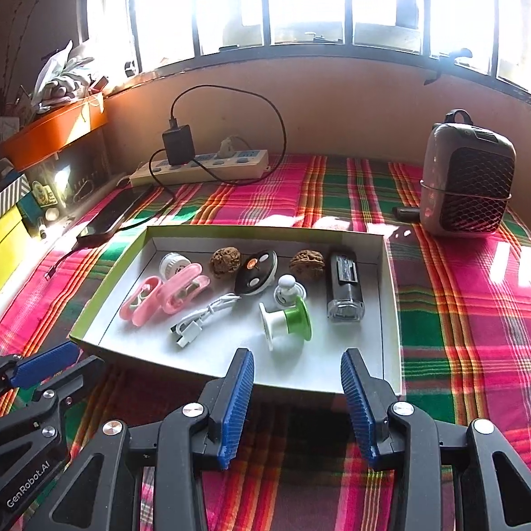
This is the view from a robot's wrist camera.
Input: Would the pink clip at (185,284) make it through a 2 inches-wide passage? True or false?
Output: true
Input: How far does the pink clip at (185,284) lie from the point of view of this shot?
Output: about 8.4 inches
Input: So how far away from us is the box at (300,366) in this picture?
Output: about 7.4 inches
